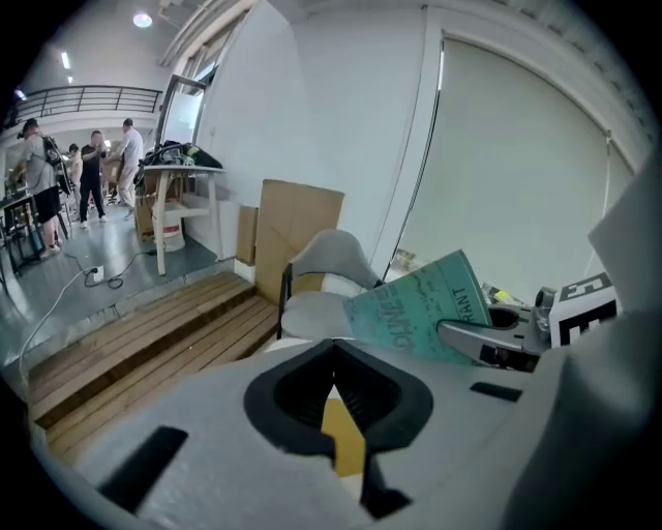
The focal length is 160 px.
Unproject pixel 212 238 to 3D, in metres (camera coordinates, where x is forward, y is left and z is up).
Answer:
(1.254, 1.107, 0.233)

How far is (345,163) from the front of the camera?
2.689 ft

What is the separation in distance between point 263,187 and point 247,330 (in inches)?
39.79

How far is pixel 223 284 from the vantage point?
110.1 centimetres

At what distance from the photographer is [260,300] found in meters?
1.20

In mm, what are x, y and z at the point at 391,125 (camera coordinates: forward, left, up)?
(660, -340, 762)

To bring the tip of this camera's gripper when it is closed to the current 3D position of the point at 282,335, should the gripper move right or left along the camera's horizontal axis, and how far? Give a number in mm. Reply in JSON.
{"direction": "left", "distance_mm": 220}

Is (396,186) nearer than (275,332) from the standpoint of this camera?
Yes

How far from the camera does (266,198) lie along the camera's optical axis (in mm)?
1041

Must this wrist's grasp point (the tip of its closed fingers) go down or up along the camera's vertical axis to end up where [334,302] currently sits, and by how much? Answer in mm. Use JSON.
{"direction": "down", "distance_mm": 167}

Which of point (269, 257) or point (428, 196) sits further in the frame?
point (269, 257)

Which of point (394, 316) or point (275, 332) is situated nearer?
point (394, 316)

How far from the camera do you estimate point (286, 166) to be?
968mm

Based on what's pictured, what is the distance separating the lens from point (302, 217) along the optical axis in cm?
98.3

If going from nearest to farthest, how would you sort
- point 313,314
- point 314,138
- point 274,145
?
point 313,314
point 314,138
point 274,145

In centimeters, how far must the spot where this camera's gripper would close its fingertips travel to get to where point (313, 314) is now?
65.4

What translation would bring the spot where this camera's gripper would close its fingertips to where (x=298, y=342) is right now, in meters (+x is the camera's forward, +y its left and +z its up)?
(0.482, 0.138, -0.271)

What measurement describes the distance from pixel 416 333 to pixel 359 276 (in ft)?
2.37

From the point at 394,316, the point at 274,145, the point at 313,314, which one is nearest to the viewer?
the point at 394,316

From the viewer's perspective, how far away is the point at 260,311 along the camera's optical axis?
1.10 meters

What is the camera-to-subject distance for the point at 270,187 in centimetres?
100.7

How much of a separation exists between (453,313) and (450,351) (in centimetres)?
4.9

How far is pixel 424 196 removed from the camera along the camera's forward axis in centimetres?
87.1

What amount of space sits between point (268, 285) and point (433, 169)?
1.49m

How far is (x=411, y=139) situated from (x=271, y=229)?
106.3 cm

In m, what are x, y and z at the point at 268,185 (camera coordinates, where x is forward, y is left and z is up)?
(1.008, 0.443, 0.558)

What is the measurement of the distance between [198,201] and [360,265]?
63.24 inches
